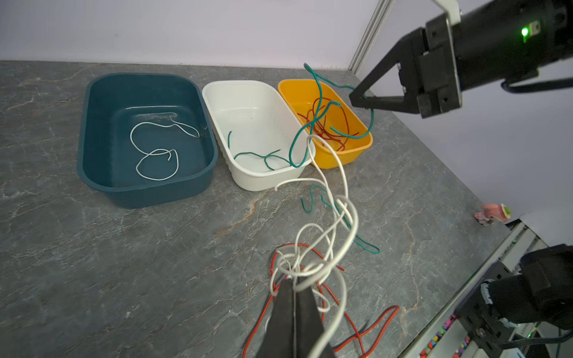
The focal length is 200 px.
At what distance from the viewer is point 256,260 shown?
0.30m

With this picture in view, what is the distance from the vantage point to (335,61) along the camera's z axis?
81.4 centimetres

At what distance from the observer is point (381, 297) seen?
0.32 metres

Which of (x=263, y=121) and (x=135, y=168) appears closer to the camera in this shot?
(x=135, y=168)

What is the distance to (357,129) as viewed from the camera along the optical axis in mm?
488

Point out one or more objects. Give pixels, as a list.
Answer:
- white cable [306, 272]

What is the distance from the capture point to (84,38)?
17.34 inches

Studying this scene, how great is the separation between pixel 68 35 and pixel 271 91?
1.443ft

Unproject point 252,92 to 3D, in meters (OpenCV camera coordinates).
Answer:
(-0.088, -0.183, 0.470)

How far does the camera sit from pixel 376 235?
0.39 m

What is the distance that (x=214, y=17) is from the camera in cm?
52.5

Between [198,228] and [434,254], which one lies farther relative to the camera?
[434,254]

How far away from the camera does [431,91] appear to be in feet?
0.53

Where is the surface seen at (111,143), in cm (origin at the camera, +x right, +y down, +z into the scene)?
(-29.8, -5.2, 33.6)

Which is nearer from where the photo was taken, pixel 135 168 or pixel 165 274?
pixel 165 274

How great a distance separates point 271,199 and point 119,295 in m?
0.23

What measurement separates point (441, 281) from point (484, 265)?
0.465ft

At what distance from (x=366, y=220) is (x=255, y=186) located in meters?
0.23
